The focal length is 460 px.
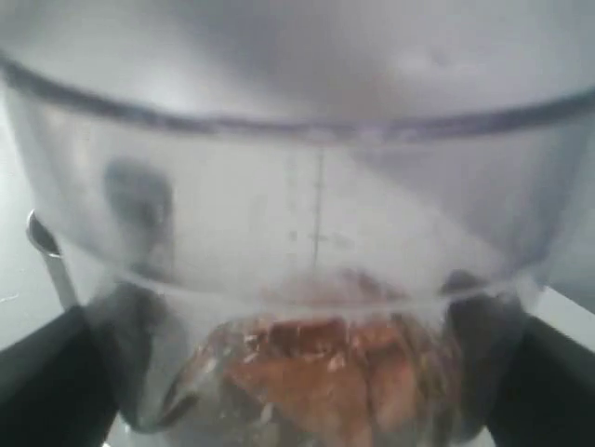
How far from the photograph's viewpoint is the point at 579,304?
0.58 meters

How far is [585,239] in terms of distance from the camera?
1.996 ft

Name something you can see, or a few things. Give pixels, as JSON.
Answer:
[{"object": "measuring cup", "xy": [307, 224]}]

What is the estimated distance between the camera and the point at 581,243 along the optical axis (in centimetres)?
61.1
